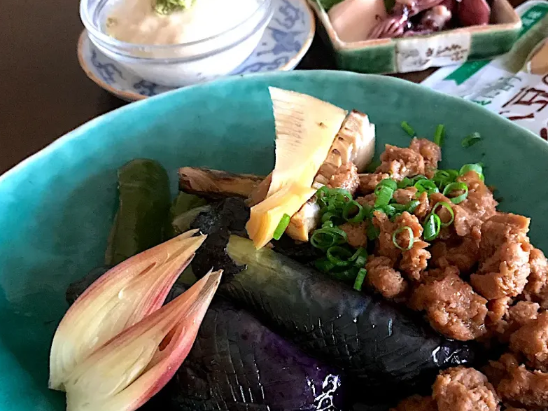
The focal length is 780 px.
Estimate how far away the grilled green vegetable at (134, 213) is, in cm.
33.2
